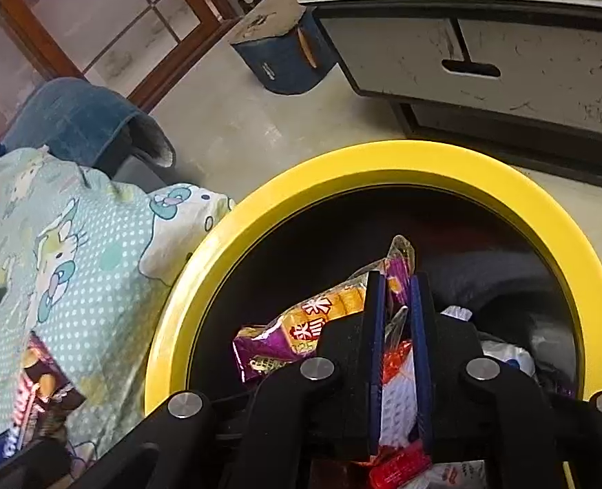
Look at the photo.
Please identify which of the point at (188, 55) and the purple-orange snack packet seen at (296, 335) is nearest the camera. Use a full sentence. Measured from the camera, the closer of the point at (188, 55) and the purple-orange snack packet seen at (296, 335) is the purple-orange snack packet seen at (296, 335).
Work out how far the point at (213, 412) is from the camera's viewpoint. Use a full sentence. In this image, the depth of the point at (213, 412) is roughly 3.1 inches.
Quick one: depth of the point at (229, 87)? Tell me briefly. The point at (229, 87) is at a depth of 61.8 inches.
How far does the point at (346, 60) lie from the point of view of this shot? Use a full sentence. Looking through the camera, the point at (346, 60) is about 30.8 inches away.
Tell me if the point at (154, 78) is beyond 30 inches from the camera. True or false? true
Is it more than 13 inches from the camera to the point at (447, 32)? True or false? true
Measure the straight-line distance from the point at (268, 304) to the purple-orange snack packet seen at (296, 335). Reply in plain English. Straight-line distance, the point at (268, 304) to the purple-orange snack packet seen at (296, 335): 6.7 inches.
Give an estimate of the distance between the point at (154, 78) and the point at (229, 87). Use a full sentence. The distance of the point at (154, 78) from the point at (229, 87) is about 24.0 inches.
